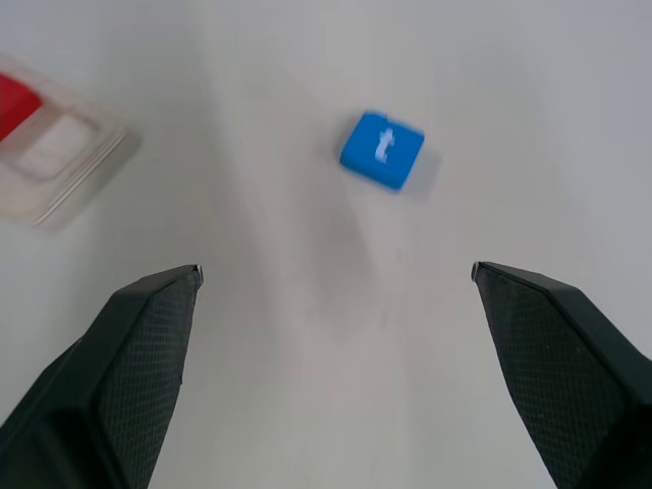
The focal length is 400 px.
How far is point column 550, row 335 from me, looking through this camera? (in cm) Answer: 7.1 centimetres
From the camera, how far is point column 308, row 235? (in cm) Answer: 18.3 centimetres
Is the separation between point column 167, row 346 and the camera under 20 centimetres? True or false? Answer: true
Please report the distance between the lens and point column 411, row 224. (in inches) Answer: 7.4 inches
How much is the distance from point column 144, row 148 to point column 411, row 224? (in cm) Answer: 13.3 centimetres
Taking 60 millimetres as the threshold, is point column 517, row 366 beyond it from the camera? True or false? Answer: true
